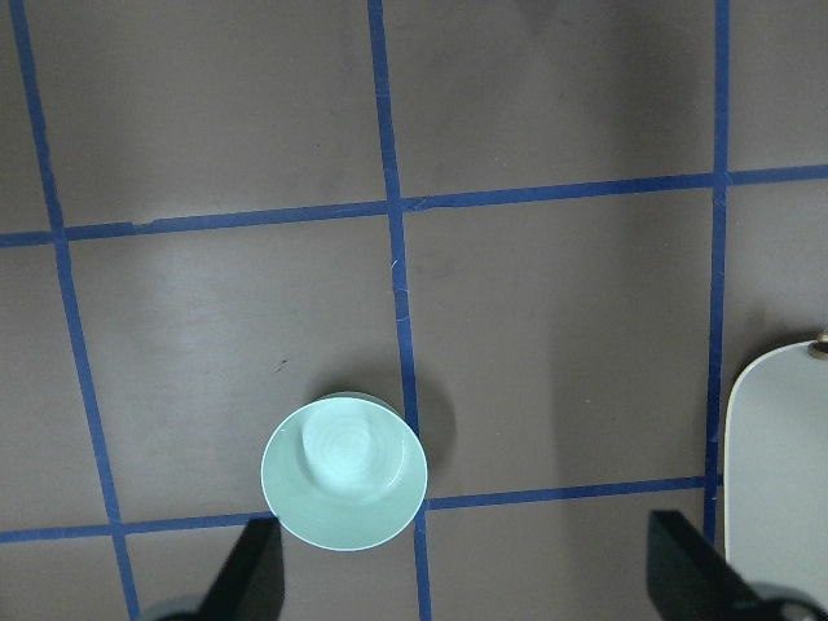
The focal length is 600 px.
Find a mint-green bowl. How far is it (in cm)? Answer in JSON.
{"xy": [343, 462], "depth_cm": 47.3}
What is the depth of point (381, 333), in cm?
45.3
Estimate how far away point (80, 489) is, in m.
0.48
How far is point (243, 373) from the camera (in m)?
0.46
